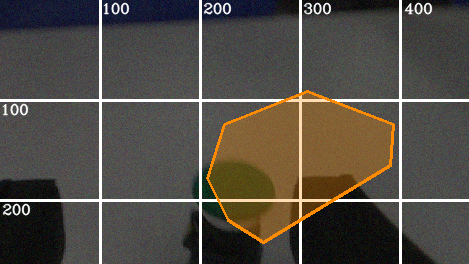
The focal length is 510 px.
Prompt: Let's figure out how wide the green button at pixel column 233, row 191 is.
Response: Looks like 36 mm.

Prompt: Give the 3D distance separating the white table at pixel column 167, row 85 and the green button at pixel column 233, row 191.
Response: About 220 mm, straight-line.

